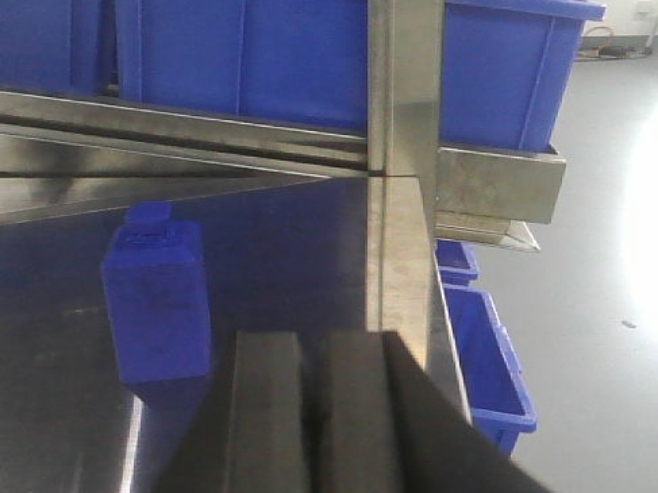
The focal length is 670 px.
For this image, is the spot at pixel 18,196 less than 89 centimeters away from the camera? yes
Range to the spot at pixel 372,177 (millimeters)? approximately 600 millimeters
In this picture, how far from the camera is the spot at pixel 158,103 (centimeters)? approximately 65.5 centimeters
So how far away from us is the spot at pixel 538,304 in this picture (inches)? approximately 72.5 inches
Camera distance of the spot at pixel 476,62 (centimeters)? approximately 62.0 centimeters
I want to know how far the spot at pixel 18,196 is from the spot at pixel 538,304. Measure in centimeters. approximately 152.5 centimeters
